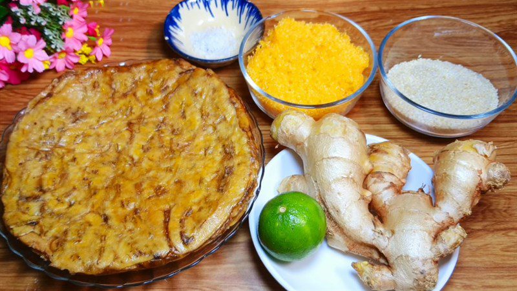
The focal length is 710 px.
[request] What's the range from the camera to the glass bowl of orange shreds at (307, 63)? No need to be exact.
[reply] 61 cm.
[request] Measure the straight-line distance from the pink flower at (31, 53) to the glass bowl of orange shreds at (307, 63). No need to be exact.
[reply] 24 cm.
[request] What is the distance between the camera and the glass bowl rim at (309, 105)? No need to be exact.
[reply] 57 cm.
[request] Depth to the green lime at (291, 226), please. No need to be exact.
[reply] 50 cm.
[request] how far away is the pink flower at (31, 53) from the camera in this shot
No need to be exact.
[reply] 62 cm.
[request] How far does the clear glass bowl at (307, 17) lie from the point of view of this shot? No need to be exact.
[reply] 65 cm.
[request] Between the green lime at (291, 226) and the clear glass bowl at (307, 17), what's the distance? No need to be exact.
[reply] 24 cm.
